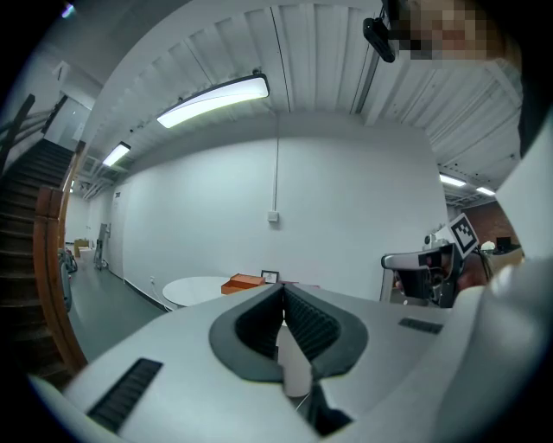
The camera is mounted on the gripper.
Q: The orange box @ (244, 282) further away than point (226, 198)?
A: No.
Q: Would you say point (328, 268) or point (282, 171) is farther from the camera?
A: Point (282, 171) is deeper.
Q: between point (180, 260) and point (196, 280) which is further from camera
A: Looks like point (180, 260).
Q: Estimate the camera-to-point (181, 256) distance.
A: It's about 51.0 inches away.
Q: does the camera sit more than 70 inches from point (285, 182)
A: No.
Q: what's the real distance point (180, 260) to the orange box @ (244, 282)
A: My estimate is 39.3 inches.
